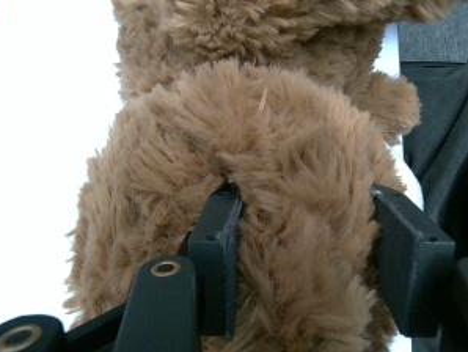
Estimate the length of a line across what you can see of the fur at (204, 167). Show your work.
True span ~ 7.5 cm
Opposite edges: (102, 151), (368, 195)
Span in pixels = sqrt((368 - 102)**2 + (195 - 151)**2) = 270 px
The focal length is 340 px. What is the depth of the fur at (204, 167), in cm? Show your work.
Depth = focal length * true span / span in pixels = 340 * 7.5 / 270 = 9.4 cm
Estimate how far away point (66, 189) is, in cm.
21.4
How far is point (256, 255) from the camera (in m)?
0.081
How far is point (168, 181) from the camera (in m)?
0.091
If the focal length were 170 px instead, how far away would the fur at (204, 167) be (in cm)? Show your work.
Depth = focal length * true span / span in pixels = 170 * 7.5 / 270 = 4.7 cm
